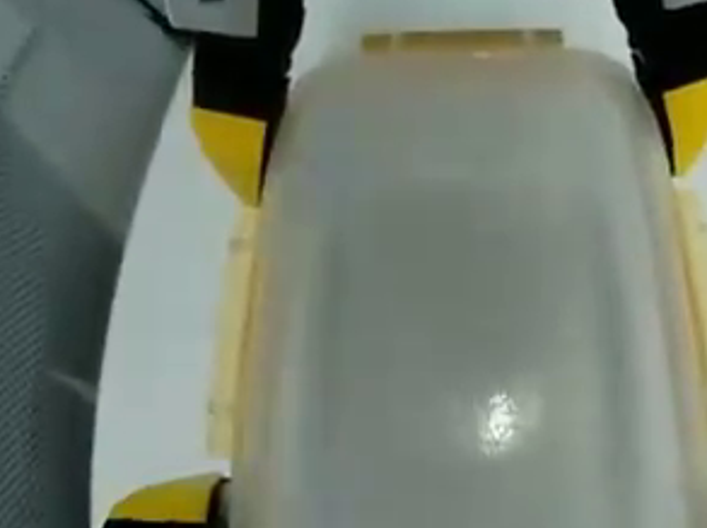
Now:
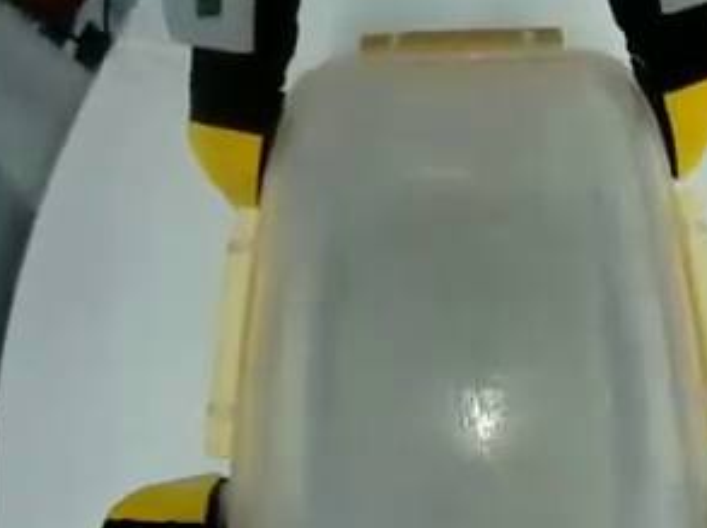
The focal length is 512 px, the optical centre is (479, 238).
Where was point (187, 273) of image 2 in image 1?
hidden
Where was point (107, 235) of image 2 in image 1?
[237, 220]
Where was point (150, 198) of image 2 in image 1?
hidden
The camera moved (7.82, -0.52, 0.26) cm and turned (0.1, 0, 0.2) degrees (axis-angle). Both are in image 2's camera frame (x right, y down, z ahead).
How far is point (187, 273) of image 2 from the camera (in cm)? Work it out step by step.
Same point in image 1: hidden, so can't triangulate
Depth ~ 19.7 cm
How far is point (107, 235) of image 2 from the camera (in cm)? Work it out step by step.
Same point in image 1: (237, 220)
Lens distortion: too large to triangulate
Depth ~ 20.6 cm
